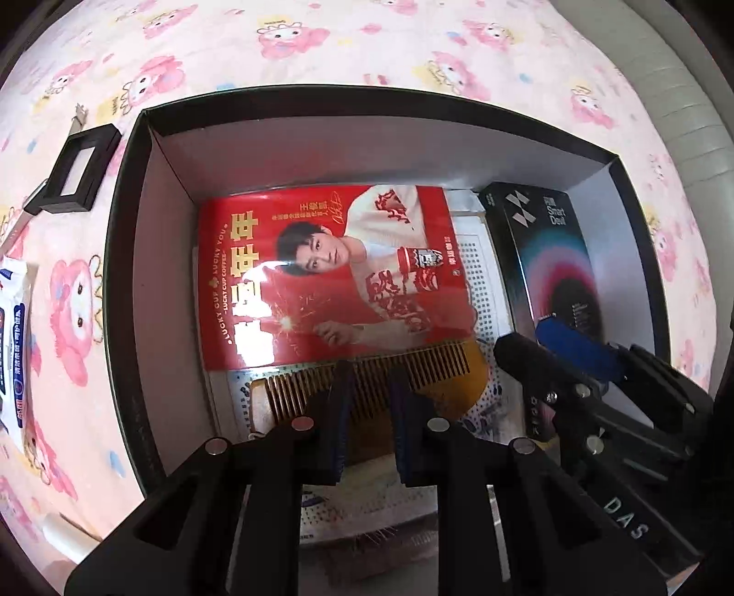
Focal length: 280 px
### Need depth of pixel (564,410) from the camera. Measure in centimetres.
8.9 cm.

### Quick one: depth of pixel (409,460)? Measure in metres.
0.066 m.

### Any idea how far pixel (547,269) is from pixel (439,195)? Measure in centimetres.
10.8 cm.

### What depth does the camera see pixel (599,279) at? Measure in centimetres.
20.4 cm.

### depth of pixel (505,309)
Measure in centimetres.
20.0 cm.

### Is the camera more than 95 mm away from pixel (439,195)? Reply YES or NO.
YES.

